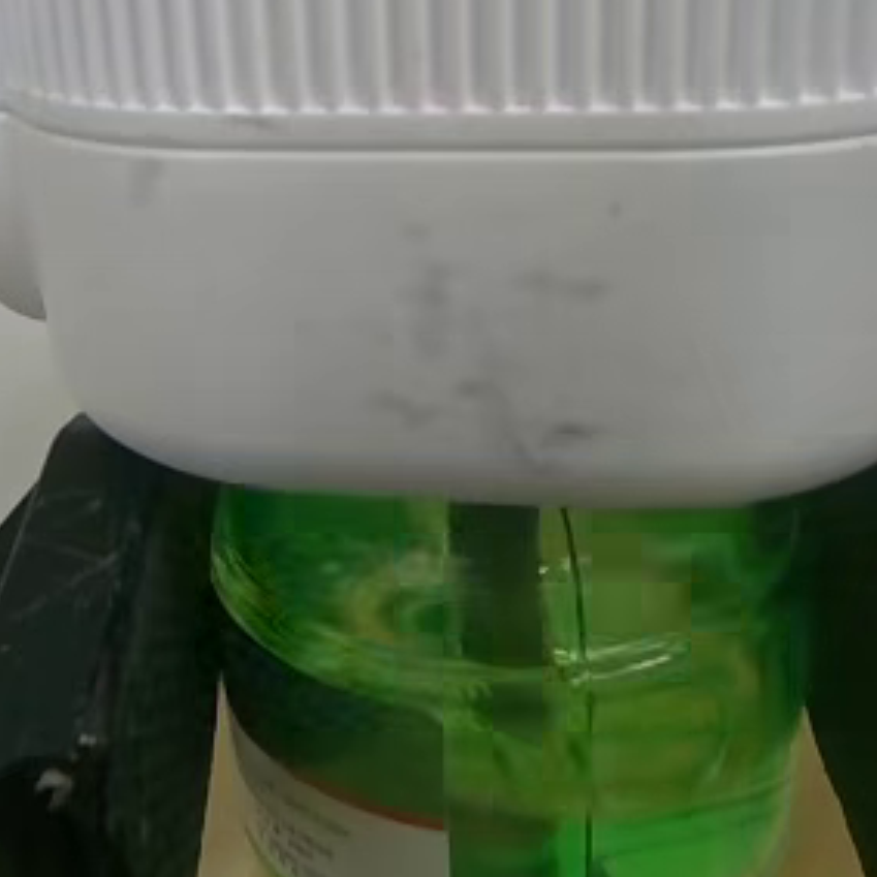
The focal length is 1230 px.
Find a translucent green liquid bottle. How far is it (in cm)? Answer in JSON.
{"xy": [522, 717], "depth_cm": 7.3}
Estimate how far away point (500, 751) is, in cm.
7.5
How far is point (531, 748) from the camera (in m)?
0.074
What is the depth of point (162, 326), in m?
0.062
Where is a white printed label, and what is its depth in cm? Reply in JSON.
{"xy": [370, 866], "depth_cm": 8.2}
